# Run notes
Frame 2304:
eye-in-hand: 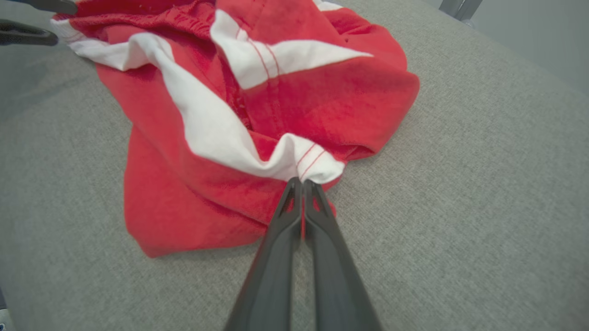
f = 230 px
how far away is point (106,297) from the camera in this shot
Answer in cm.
12

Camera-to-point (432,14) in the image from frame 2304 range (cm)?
25

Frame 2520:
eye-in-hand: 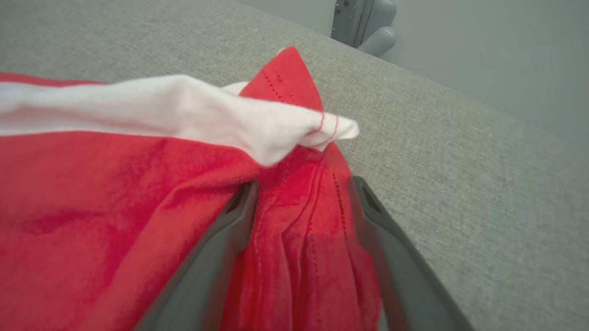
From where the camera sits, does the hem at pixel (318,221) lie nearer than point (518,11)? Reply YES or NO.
YES

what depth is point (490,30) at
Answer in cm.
31

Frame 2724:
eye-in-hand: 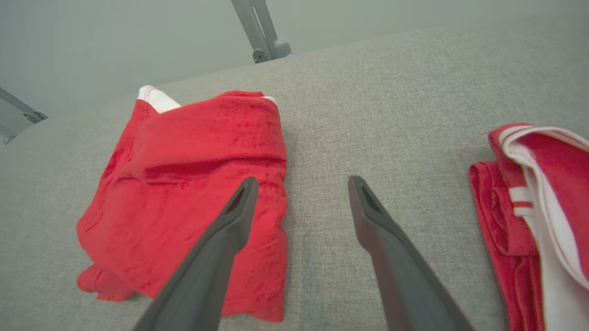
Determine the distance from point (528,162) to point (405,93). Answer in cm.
12

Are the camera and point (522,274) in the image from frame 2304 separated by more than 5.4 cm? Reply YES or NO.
YES

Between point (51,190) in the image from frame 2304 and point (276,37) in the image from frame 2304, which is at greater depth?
point (51,190) in the image from frame 2304

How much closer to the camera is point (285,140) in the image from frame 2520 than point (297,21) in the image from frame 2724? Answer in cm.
45

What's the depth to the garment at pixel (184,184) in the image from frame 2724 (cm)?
17

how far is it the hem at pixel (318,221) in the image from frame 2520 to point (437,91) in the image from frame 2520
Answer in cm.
11

